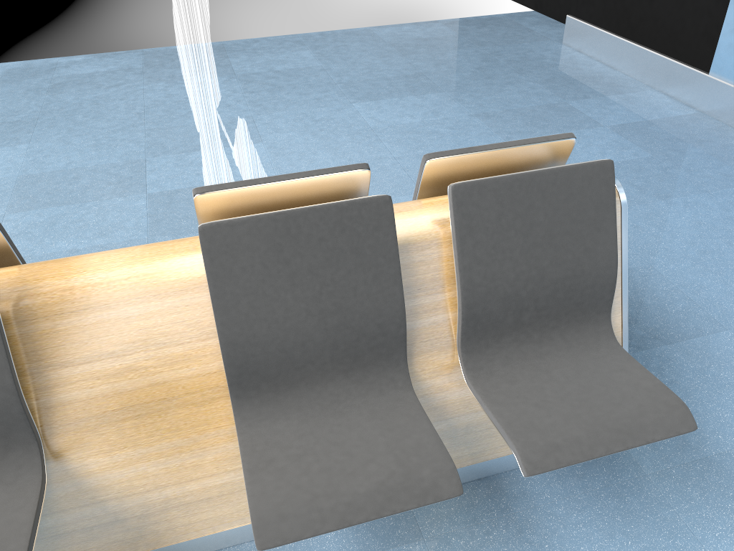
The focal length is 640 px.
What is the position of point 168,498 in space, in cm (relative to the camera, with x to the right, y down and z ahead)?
(-54, 61, 173)

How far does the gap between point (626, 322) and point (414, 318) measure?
2.30 feet

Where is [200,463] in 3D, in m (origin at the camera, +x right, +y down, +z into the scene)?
(-0.45, 0.51, 1.73)

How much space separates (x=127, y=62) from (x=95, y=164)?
2.15 meters

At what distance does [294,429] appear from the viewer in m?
1.66

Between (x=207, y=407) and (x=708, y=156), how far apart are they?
11.3 ft

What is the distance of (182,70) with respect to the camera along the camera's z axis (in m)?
2.26

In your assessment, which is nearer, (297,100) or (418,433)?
(418,433)

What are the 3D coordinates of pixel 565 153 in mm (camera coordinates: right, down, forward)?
(613, -376, 1965)

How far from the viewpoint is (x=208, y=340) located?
1654 mm

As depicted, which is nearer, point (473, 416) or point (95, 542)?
point (95, 542)

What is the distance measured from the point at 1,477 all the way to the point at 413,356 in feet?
3.57

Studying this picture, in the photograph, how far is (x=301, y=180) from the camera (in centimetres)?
173

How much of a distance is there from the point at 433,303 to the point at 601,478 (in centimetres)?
79

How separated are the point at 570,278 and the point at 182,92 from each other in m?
4.02

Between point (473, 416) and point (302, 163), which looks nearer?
point (473, 416)

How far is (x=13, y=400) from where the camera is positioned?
150 cm

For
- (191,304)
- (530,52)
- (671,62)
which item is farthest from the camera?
(530,52)

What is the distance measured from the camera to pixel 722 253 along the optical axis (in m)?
2.97

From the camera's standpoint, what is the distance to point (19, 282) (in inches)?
60.5

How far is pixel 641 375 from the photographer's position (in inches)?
69.9

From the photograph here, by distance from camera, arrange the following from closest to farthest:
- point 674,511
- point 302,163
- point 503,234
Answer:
point 503,234
point 674,511
point 302,163

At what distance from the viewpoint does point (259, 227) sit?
61.3 inches
